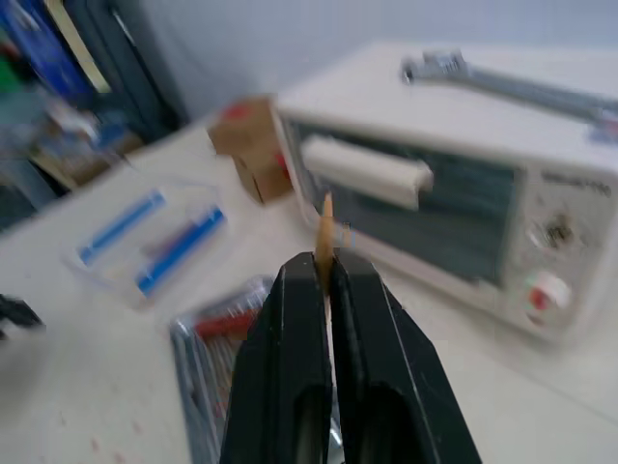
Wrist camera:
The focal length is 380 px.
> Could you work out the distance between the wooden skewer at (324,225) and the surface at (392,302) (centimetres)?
It comes to 3.1 centimetres.
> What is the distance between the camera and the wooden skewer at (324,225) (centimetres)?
That's 9.7 centimetres.
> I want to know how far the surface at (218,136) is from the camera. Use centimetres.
I'd estimate 75.3 centimetres.
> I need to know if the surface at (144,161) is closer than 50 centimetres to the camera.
no
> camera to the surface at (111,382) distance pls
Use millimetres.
Depth: 427 millimetres.
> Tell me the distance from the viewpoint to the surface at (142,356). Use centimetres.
Estimated at 44.6 centimetres.
